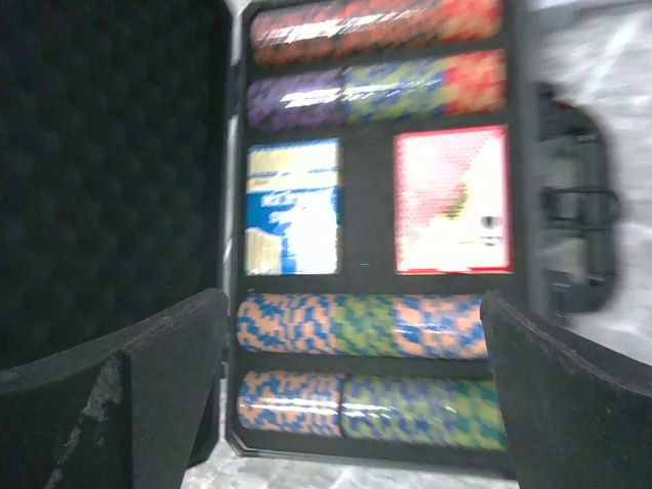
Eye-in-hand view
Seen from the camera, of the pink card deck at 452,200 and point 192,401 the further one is the pink card deck at 452,200.
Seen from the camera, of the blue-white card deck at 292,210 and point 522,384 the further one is the blue-white card deck at 292,210.
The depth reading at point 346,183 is two hundred ninety-nine millimetres.
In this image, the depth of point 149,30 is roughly two hundred ninety-seven millimetres.
